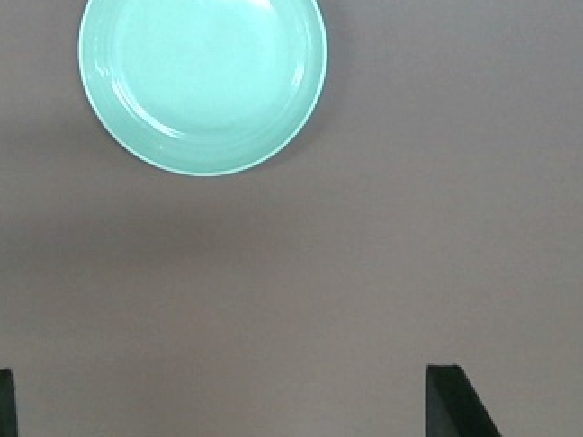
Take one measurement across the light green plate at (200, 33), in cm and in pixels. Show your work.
True size ≈ 19.8 cm
Edge pixels: (80, 51), (326, 51)
Apparent size = 326 − 80 = 246 px
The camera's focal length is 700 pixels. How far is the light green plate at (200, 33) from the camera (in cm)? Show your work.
Distance = focal length × true size ÷ apparent size = 700 × 19.8 ÷ 246 = 56.3 cm
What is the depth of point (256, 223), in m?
0.600
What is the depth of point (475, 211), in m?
0.593
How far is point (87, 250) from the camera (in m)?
0.608
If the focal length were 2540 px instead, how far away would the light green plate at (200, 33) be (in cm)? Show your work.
Distance = focal length × true size ÷ apparent size = 2540 × 19.8 ÷ 246 = 204.4 cm
